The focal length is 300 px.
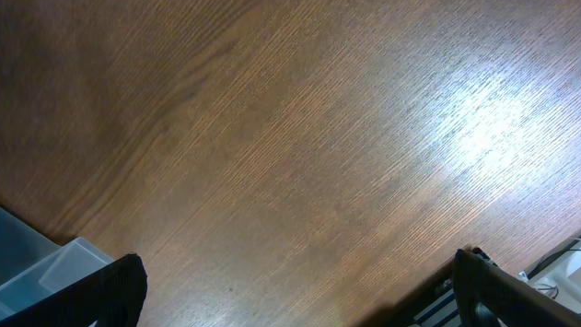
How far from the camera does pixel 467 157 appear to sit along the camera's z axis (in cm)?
28.7

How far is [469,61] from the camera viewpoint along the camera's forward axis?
260 millimetres

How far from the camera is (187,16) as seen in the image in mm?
248

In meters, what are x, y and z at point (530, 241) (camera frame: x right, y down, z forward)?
(0.254, 0.083, 0.316)

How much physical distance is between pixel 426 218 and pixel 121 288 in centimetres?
29.4

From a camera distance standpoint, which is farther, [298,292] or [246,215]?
[298,292]

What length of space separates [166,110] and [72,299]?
0.232 m

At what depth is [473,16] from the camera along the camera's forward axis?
0.249 m

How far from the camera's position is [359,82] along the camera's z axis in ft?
0.871

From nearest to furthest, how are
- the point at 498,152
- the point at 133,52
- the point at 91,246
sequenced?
the point at 133,52 → the point at 498,152 → the point at 91,246

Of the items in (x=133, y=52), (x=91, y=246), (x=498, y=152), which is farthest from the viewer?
(x=91, y=246)

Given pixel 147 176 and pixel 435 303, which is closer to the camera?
pixel 147 176

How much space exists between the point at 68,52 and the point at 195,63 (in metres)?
0.113

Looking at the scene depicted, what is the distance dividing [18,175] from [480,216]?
46.9 centimetres

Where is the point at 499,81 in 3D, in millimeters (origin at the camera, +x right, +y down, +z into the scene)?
(186, -73, 265)

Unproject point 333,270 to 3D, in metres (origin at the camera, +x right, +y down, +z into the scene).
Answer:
(0.047, 0.117, 0.328)

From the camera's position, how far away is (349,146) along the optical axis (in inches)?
11.19

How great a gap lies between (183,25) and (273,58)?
3.19 inches

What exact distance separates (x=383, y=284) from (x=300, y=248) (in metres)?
0.104

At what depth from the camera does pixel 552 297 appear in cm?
33.4

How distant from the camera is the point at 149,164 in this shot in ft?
0.951

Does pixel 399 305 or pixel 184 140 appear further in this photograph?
pixel 399 305

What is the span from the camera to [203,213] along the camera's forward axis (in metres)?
0.306
